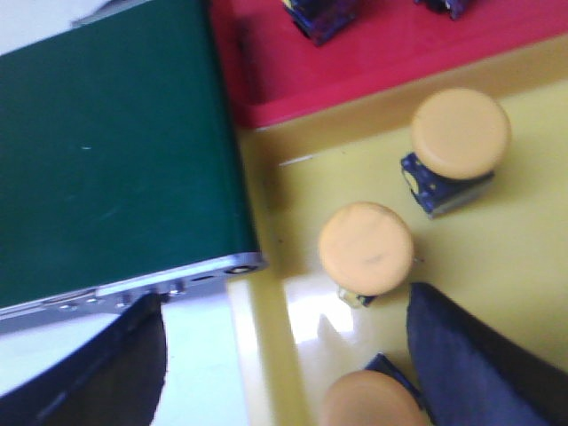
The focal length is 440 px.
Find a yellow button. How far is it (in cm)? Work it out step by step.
Location: (460, 126)
Edge pixels: (461, 88), (461, 178)
Span in pixels = 178 - 88 = 90 px
Actual span: about 3.9 cm
Distance = focal length * actual span / span in pixels = 440 * 3.9 / 90 = 19.1 cm
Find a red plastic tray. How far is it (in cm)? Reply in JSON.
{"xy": [280, 77], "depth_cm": 29.3}
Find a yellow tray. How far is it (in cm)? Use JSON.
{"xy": [493, 253], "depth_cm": 23.9}
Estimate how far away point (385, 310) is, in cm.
24.5
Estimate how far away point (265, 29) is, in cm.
30.5
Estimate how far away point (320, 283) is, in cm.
25.6
